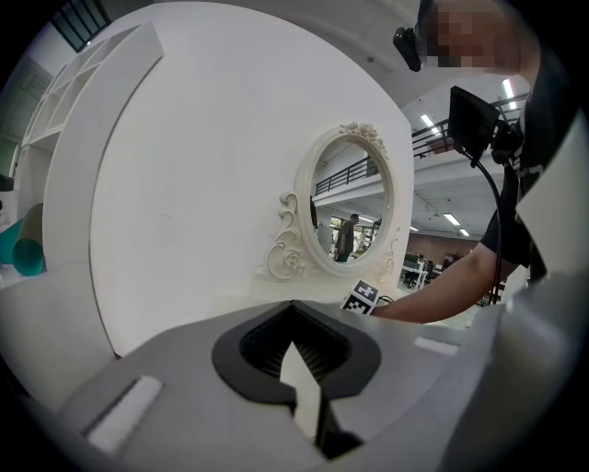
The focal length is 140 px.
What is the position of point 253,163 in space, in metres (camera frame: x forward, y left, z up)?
(0.463, 0.135, 0.253)

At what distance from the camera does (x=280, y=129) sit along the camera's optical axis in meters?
0.473

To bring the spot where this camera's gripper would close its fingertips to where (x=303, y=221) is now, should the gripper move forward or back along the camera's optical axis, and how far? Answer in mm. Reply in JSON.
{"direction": "forward", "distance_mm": 372}

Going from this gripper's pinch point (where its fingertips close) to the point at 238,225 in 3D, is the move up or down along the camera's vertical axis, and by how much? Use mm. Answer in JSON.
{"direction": "up", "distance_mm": 82}

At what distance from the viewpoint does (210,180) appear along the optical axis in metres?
0.429

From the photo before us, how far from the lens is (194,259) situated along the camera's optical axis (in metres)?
0.435

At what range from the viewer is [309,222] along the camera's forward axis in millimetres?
488

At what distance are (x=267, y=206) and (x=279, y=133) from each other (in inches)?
11.64

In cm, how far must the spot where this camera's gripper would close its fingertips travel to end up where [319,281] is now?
46.2

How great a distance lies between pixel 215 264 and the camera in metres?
0.458

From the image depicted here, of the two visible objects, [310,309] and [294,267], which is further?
[294,267]

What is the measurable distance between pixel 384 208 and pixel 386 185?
122 millimetres

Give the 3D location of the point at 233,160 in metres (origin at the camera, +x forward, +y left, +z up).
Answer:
(0.443, 0.205, 0.259)

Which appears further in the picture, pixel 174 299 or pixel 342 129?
pixel 342 129

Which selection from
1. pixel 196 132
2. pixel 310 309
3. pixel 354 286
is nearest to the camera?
pixel 310 309

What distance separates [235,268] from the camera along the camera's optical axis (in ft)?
1.567

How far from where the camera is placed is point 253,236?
1.601ft

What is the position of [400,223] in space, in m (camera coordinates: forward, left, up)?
(0.659, -0.614, 0.056)

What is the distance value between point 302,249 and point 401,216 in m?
0.642

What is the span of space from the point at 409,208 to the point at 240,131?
994 mm

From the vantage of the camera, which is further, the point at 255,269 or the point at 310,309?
the point at 255,269

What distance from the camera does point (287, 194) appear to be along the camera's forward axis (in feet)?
1.510

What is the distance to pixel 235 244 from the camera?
0.472 metres

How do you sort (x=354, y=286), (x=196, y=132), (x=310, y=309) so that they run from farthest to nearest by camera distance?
1. (x=196, y=132)
2. (x=354, y=286)
3. (x=310, y=309)

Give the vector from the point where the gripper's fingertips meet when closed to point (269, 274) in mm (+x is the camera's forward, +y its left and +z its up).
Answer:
(365, 84, -90)

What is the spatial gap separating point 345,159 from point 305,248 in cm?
43.6

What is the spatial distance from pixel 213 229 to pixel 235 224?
3.00 inches
